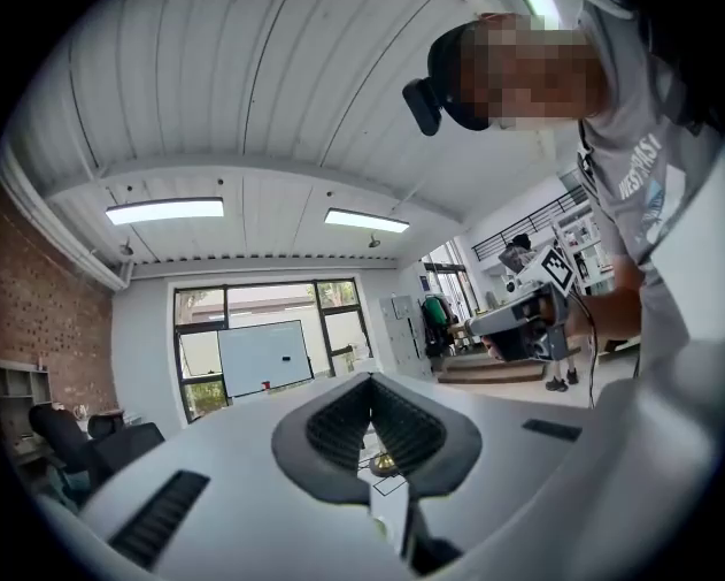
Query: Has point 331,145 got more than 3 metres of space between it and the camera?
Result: Nope.
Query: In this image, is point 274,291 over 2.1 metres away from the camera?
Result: Yep.
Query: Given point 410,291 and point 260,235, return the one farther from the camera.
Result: Point 410,291.
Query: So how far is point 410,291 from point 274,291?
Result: 3.32 metres.
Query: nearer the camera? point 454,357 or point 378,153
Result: Point 378,153.
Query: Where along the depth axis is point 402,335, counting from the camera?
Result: 3.27 metres.
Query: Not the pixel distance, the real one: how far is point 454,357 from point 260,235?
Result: 4.23 metres.
